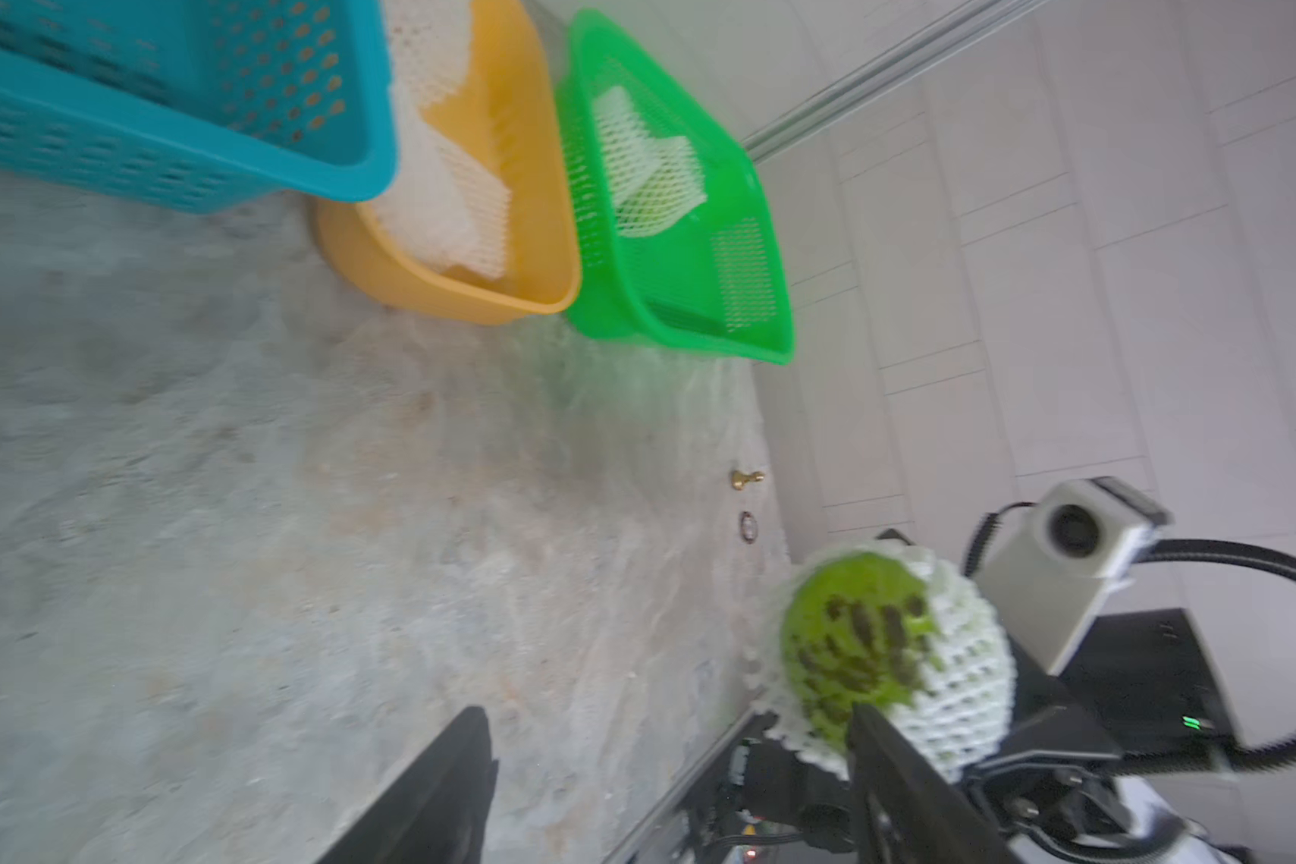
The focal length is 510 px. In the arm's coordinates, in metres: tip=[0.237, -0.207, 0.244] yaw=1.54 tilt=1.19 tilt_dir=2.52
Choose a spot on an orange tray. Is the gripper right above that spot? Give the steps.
Orange tray: pixel (499, 119)
Where the gripper would land: (236, 693)
Error right in the image ≈ 0.053 m
Error up in the image ≈ 0.374 m
Image right, in the arm's axes = (cos(yaw), sin(yaw)) = (cos(1.54), sin(1.54)) = (0.031, 1.000)
Image up, in the arm's axes = (-sin(yaw), cos(yaw)) = (-1.000, 0.031)
Move = error right * image right + error up * image up = 0.053 * (0.031, 1.000) + 0.374 * (-1.000, 0.031) = (-0.372, 0.065) m
Target = tip + move = (0.237, -0.207) + (-0.372, 0.065) = (-0.135, -0.142) m
Distance to move = sqrt((-0.372)^2 + 0.065^2) = 0.378 m
Lined up (within 0.02 m)? 0.378 >= 0.02, so no
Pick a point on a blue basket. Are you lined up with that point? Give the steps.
Blue basket: pixel (186, 81)
Where the gripper would land: (236, 693)
Error right in the image ≈ -0.094 m
Error up in the image ≈ 0.253 m
Image right, in the arm's axes = (cos(yaw), sin(yaw)) = (cos(1.54), sin(1.54)) = (0.031, 1.000)
Image up, in the arm's axes = (-sin(yaw), cos(yaw)) = (-1.000, 0.031)
Move = error right * image right + error up * image up = -0.094 * (0.031, 1.000) + 0.253 * (-1.000, 0.031) = (-0.256, -0.086) m
Target = tip + move = (0.237, -0.207) + (-0.256, -0.086) = (-0.019, -0.293) m
Distance to move = sqrt((-0.256)^2 + (-0.086)^2) = 0.270 m
Lined up (within 0.02 m)? 0.270 >= 0.02, so no
